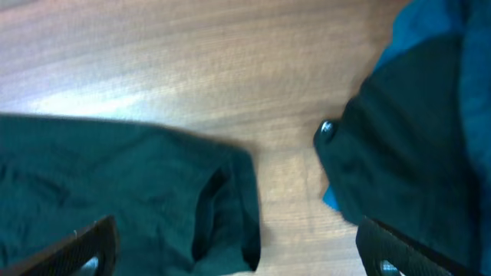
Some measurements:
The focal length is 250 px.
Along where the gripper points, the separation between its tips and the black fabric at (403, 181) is 5.6 in.
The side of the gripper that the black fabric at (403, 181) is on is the right.
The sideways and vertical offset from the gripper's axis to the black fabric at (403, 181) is 6.5 in right and 3.0 in down.
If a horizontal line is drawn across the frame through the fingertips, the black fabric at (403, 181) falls above it.
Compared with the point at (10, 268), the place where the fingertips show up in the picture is higher.
